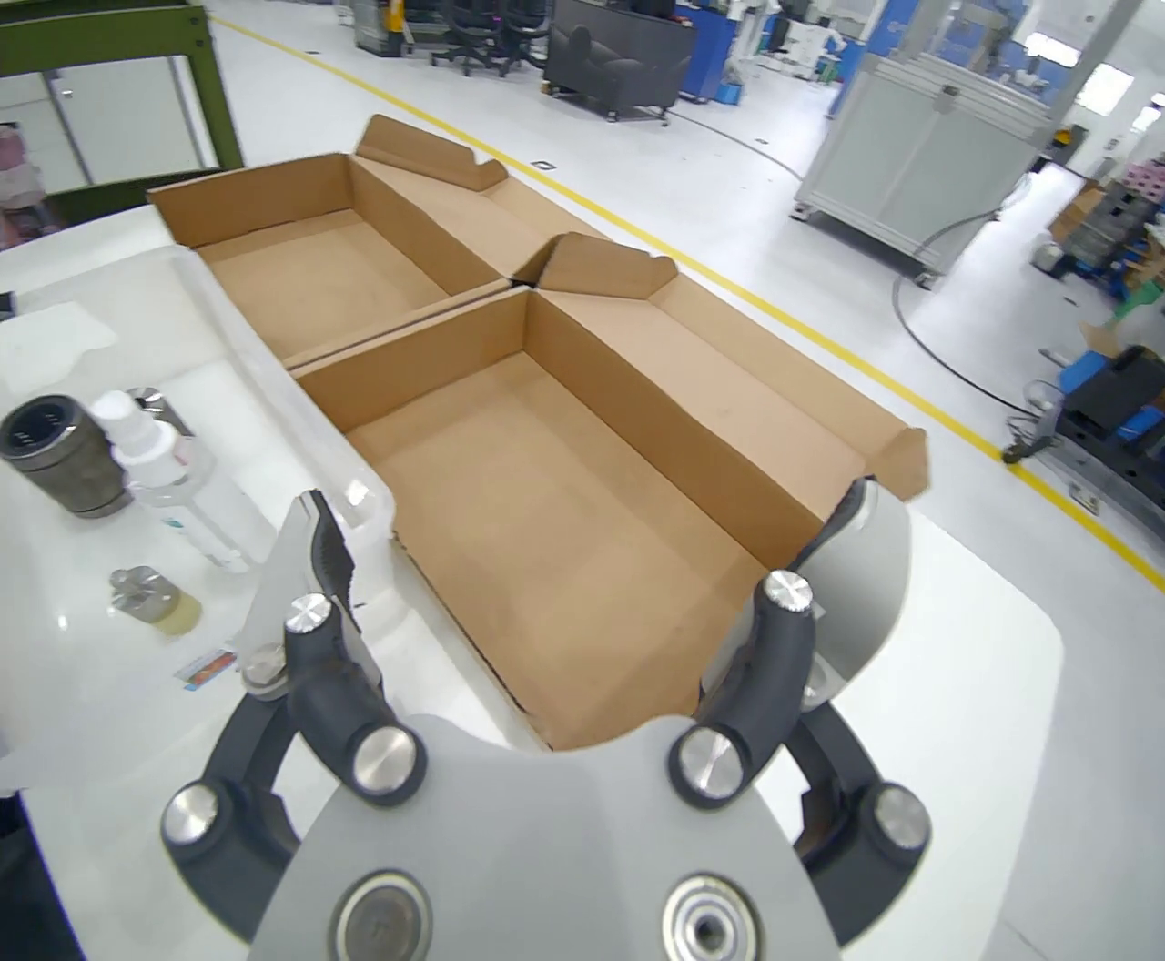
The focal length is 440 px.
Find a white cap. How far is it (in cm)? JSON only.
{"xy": [143, 441], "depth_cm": 18.6}
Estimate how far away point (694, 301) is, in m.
0.53
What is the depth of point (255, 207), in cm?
47.3
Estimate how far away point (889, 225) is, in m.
2.32
